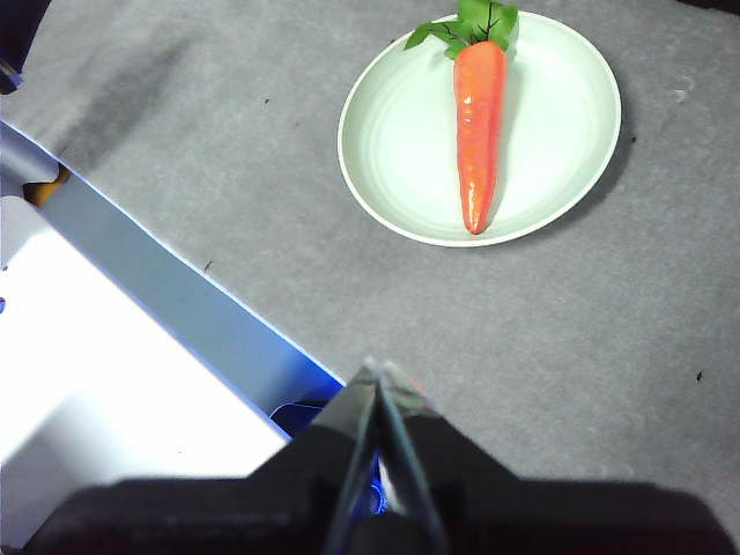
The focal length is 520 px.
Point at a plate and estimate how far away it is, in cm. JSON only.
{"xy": [555, 127], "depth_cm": 37.9}
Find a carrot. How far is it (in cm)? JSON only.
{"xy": [478, 127], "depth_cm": 36.2}
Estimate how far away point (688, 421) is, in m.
0.30
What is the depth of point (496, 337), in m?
0.34
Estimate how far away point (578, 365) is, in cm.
32.1
